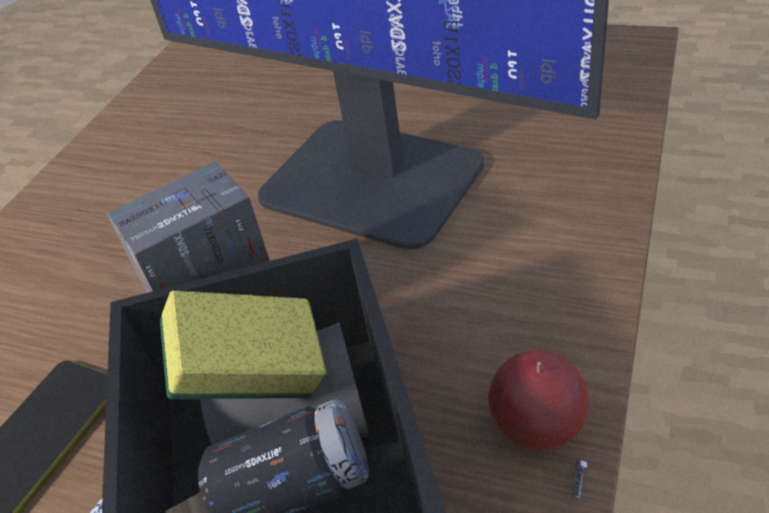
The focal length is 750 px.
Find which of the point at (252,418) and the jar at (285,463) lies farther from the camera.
point at (252,418)
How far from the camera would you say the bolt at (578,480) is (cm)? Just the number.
55.5
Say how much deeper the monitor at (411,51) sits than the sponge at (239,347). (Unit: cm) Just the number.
18.4
